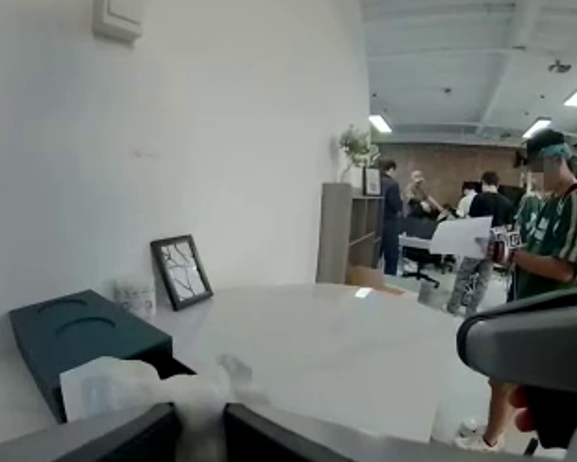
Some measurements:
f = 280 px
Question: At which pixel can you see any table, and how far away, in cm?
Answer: 331,353, 43.2 cm

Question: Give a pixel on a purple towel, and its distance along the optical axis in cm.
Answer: no purple towel visible

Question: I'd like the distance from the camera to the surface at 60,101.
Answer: 33.3 cm

